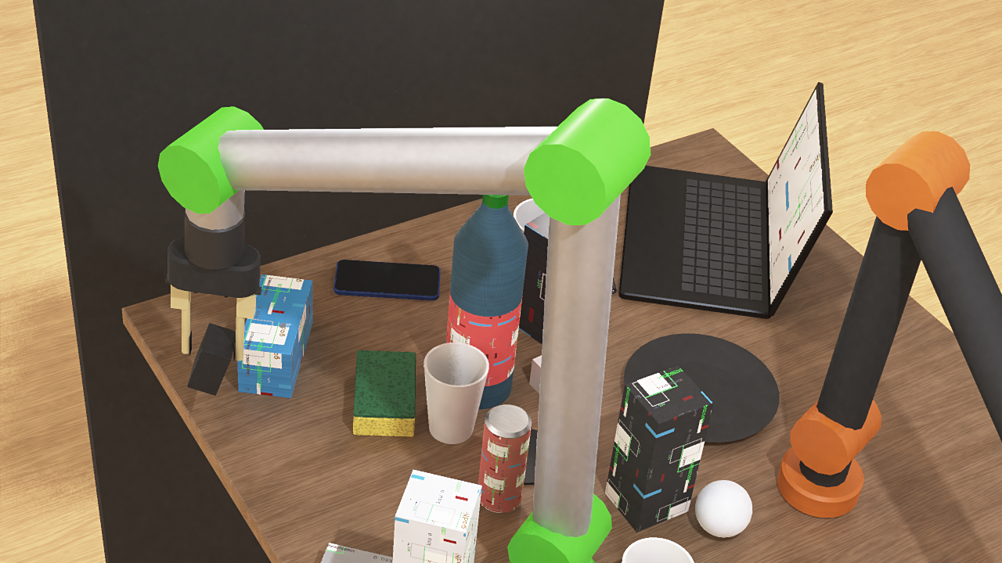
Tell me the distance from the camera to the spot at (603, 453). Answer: 6.3 ft
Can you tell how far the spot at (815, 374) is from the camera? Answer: 6.7 ft
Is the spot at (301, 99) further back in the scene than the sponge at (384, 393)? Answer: Yes
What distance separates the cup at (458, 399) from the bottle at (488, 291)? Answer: 0.4 ft
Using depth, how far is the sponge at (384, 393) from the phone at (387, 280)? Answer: 0.8 ft
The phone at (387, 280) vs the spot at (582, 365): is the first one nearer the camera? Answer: No
